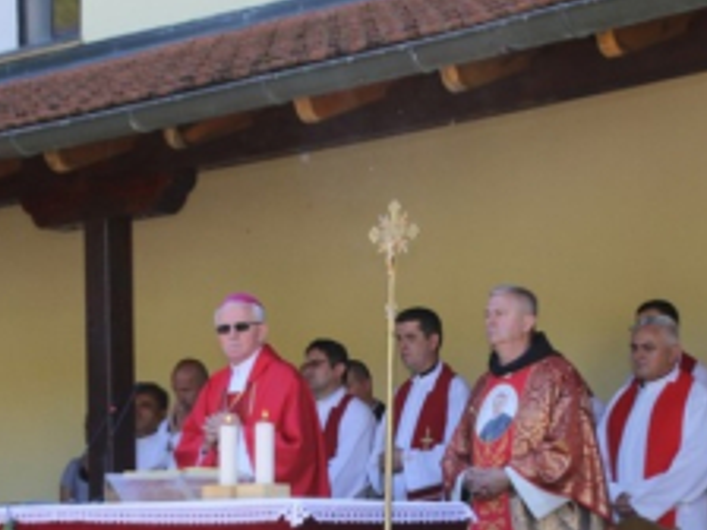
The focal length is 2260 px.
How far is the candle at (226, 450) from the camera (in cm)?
747.3
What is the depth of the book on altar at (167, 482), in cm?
754.3
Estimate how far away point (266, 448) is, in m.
7.508
